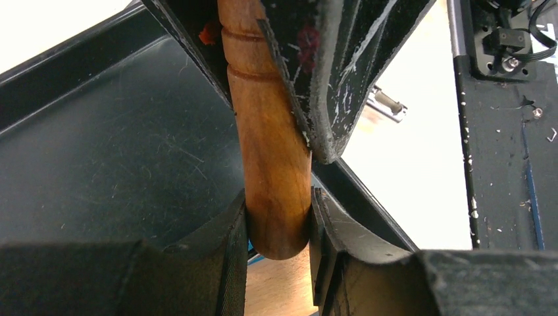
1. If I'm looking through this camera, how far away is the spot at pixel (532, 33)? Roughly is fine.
Depth: 0.29 metres.
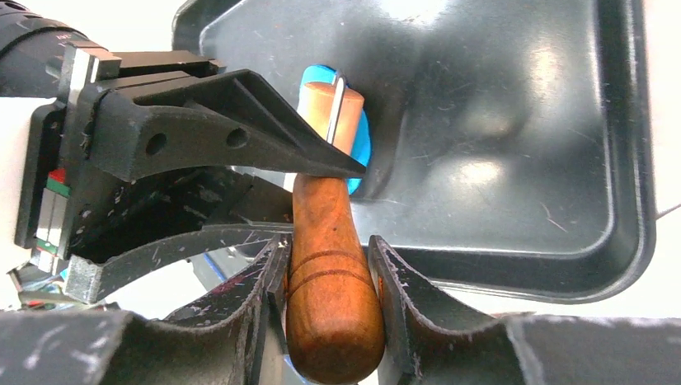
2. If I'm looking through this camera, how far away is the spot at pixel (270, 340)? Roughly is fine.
Depth: 0.09 metres.
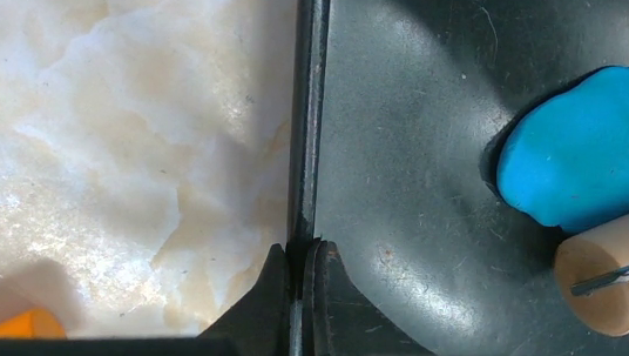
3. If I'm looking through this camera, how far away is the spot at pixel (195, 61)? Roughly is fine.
Depth: 0.14 metres.
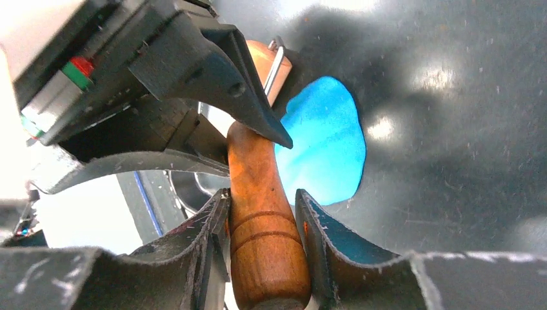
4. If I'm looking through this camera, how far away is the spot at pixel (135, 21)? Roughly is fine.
Depth: 0.07 metres.
